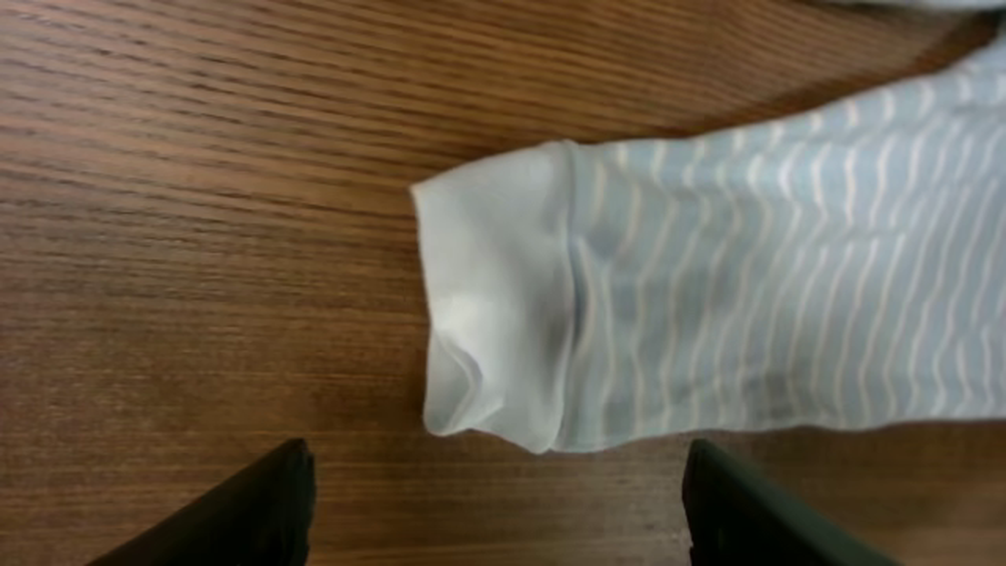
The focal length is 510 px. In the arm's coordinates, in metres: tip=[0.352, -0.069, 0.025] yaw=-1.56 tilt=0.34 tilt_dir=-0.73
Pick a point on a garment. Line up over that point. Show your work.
Garment: at (734, 280)
Going straight down, the gripper lands at: (466, 386)
Gap right in the image ≈ 0.077 m
Gap up in the image ≈ 0.024 m
Image right, in the arm's axes = (cos(yaw), sin(yaw)) = (cos(-1.56), sin(-1.56)) = (0.011, -1.000)
Image up, in the arm's axes = (-sin(yaw), cos(yaw)) = (1.000, 0.011)
Move = gap right * image right + gap up * image up = 0.077 * (0.011, -1.000) + 0.024 * (1.000, 0.011) = (0.025, -0.077) m
Target = tip + move = (0.352, -0.069) + (0.025, -0.077) = (0.377, -0.146) m
Distance to move = sqrt(0.025^2 + (-0.077)^2) = 0.081 m
Lined up to begin with (within 0.02 m)? 0.081 >= 0.02, so no
